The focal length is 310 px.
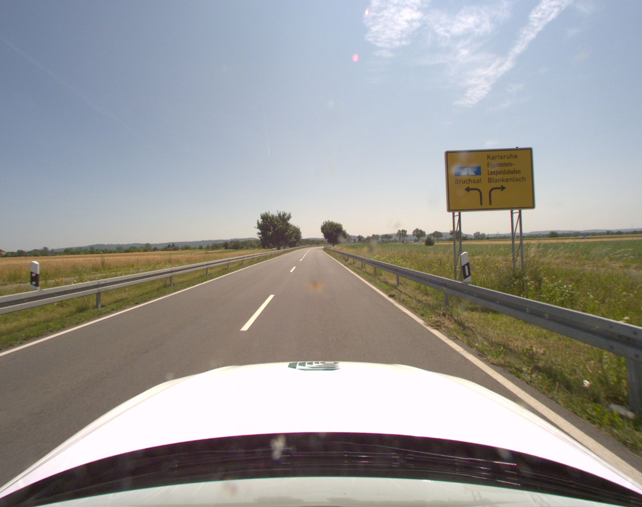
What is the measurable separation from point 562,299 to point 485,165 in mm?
4354

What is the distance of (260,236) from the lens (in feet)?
248

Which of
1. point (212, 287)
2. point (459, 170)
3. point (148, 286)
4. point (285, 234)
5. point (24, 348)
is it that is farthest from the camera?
point (285, 234)

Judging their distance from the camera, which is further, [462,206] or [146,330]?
[462,206]

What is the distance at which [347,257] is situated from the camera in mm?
26872

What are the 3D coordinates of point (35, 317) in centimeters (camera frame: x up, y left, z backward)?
(-150, 679, -715)

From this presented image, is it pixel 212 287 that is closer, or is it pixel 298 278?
pixel 212 287

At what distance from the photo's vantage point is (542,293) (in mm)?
6952

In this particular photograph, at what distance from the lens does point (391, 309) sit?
727 centimetres

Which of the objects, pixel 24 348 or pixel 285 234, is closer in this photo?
pixel 24 348

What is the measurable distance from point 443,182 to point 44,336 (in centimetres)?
994

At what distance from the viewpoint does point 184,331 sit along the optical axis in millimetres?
5618

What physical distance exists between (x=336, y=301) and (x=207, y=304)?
3.41 metres

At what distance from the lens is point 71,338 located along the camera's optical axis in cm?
525

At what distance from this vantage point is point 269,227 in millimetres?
70499

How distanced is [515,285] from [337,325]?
14.2ft

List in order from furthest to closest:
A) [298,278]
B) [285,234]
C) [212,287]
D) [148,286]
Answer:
[285,234] > [298,278] > [148,286] > [212,287]

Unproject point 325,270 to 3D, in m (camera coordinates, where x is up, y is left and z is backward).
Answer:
(-0.98, -0.17, -17.71)

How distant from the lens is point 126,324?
6.06 metres

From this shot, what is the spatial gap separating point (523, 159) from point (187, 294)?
10.8 metres

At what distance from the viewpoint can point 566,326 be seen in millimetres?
3568

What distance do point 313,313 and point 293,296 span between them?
2589mm

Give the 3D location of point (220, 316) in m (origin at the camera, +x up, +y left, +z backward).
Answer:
(-1.35, 2.19, -6.70)
